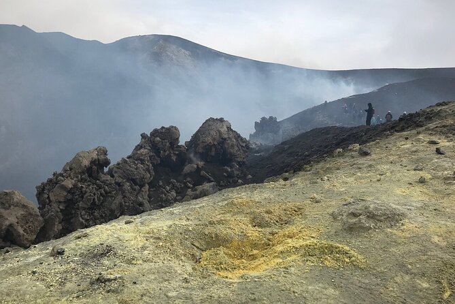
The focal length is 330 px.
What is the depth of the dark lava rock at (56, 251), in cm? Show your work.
Edges: (49, 252), (64, 252)
Real size ≈ 31.6 cm
Size in the image = 64 − 49 = 15 px
Depth = focal length × real size ÷ size in the image = 330 × 31.6 ÷ 15 = 695.2 cm
